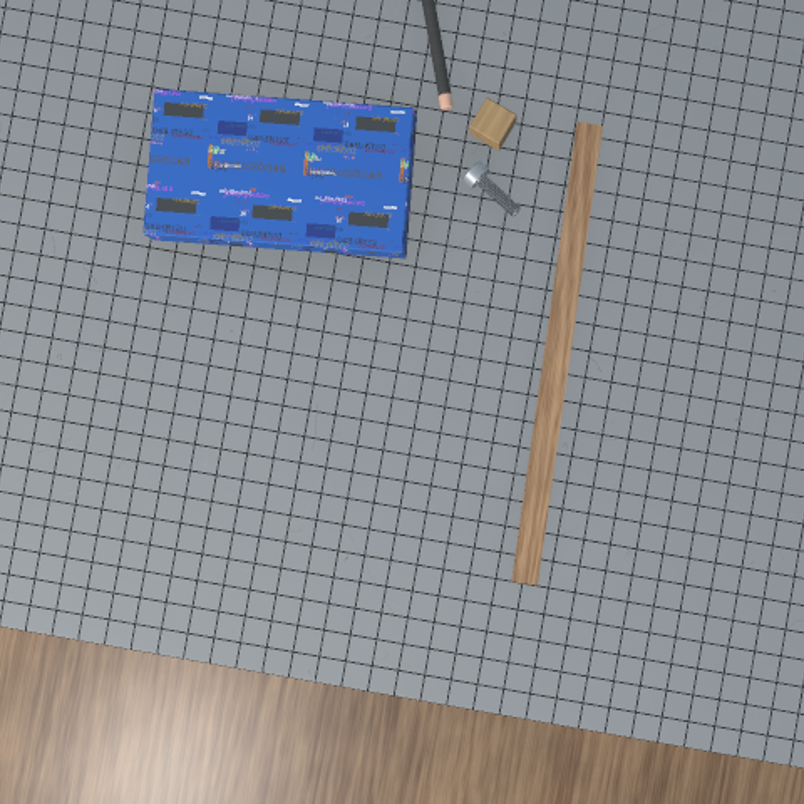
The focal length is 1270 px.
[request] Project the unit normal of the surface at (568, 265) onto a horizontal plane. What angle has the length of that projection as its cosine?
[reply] 90 degrees
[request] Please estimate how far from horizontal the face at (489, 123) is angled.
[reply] 0 degrees
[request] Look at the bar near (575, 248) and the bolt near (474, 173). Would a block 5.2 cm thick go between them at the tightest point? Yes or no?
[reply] no
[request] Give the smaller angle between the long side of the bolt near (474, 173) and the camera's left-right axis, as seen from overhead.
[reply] 43 degrees
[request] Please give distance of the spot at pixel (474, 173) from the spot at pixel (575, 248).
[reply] 7.3 cm
